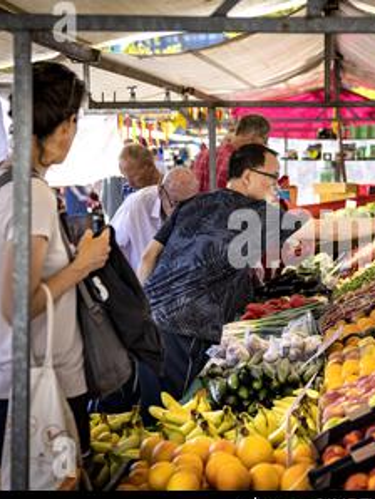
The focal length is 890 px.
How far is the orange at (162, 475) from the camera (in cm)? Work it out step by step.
Opposite edges: (161, 461), (161, 490)
True span ≈ 8.9 cm
Span in pixels = 490 − 461 = 29 px
Depth = focal length × true span ÷ span in pixels = 890 × 8.9 ÷ 29 = 273.1 cm
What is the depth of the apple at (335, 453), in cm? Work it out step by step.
Opposite edges: (321, 461), (346, 449)
True span ≈ 8.0 cm
Span in pixels = √((346 − 321)² + (461 − 449)²) = 28 px
Depth = focal length × true span ÷ span in pixels = 890 × 8.0 ÷ 28 = 254.3 cm
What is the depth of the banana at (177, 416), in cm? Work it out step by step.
Opposite edges: (165, 417), (191, 418)
True span ≈ 10.6 cm
Span in pixels = √((191 − 165)² + (418 − 417)²) = 26 px
Depth = focal length × true span ÷ span in pixels = 890 × 10.6 ÷ 26 = 362.8 cm
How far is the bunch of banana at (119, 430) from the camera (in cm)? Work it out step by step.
Opposite edges: (90, 430), (147, 430)
True span ≈ 21.7 cm
Span in pixels = 147 − 90 = 57 px
Depth = focal length × true span ÷ span in pixels = 890 × 21.7 ÷ 57 = 338.8 cm
